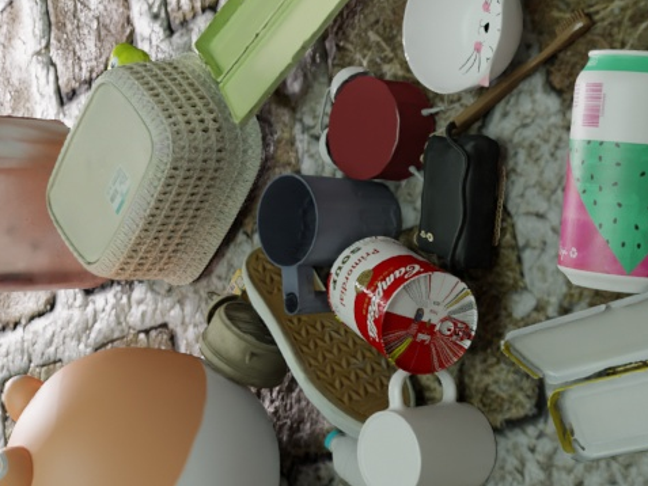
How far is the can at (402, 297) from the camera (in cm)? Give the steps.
Edges: (341, 252), (464, 354)
Physical size ~ 13.3 cm
Size in pixels = sqrt((464 - 341)**2 + (354 - 252)**2) = 160 px
Focal length ~ 1250 px
Distance = focal length * physical size / size in pixels = 1250 * 13.3 / 160 = 103.9 cm
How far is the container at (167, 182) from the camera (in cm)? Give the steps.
Edges: (164, 58), (164, 283)
Physical size ~ 23.4 cm
Size in pixels = 283 - 58 = 225 px
Distance = focal length * physical size / size in pixels = 1250 * 23.4 / 225 = 130.0 cm
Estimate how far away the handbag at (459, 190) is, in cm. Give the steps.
Edges: (467, 133), (454, 273)
Physical size ~ 11.8 cm
Size in pixels = sqrt((467 - 454)**2 + (273 - 133)**2) = 141 px
Distance = focal length * physical size / size in pixels = 1250 * 11.8 / 141 = 104.6 cm
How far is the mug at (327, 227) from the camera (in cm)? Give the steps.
Edges: (256, 228), (402, 228)
Physical size ~ 13.1 cm
Size in pixels = 402 - 256 = 146 px
Distance = focal length * physical size / size in pixels = 1250 * 13.1 / 146 = 112.2 cm
